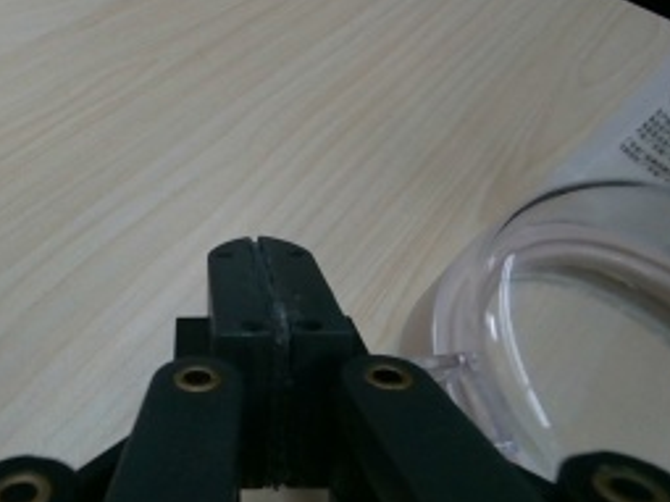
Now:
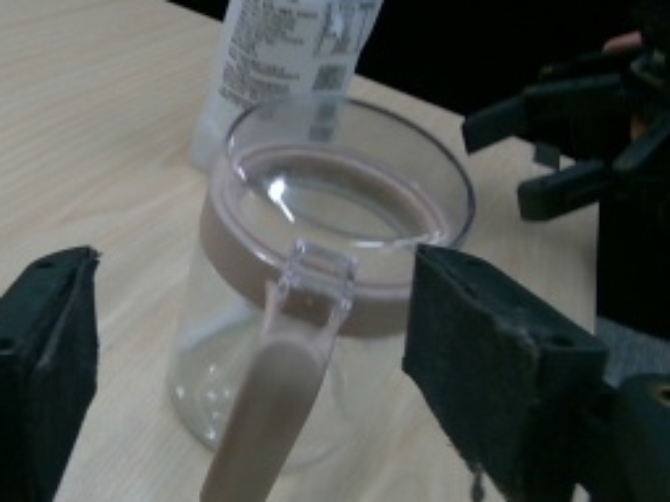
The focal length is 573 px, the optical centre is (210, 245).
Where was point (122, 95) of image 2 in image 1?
[391, 83]
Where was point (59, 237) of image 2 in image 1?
hidden
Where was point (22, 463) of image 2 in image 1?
on the gripper
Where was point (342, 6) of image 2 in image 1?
out of view
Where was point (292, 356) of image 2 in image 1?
out of view
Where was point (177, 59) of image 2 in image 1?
[439, 7]
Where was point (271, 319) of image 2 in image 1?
out of view
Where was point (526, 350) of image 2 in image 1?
on the gripper
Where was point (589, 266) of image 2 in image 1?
out of view
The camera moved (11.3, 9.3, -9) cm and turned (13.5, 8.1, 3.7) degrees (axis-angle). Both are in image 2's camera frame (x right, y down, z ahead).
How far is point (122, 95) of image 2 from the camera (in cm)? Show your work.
Same point in image 1: (391, 83)
Lens distortion: small
Corrected for the turn = (391, 83) rotated by (-13.5, -8.1, -3.7) degrees = (294, 217)
Shift in x = 294 − 122 = 172 px
Pixels from centre = 294 − 210 = 84 px
Depth = (focal length × move right − pixels from centre × move ahead) ÷ shift = (573 × 11.3 − 84 × (-9)) ÷ 172 = (6474.9 − (-756)) ÷ 172 = 7230.9 ÷ 172 = 42.0 cm
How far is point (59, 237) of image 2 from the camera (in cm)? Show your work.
Same point in image 1: hidden, so can't triangulate
Depth ≈ 28.4 cm
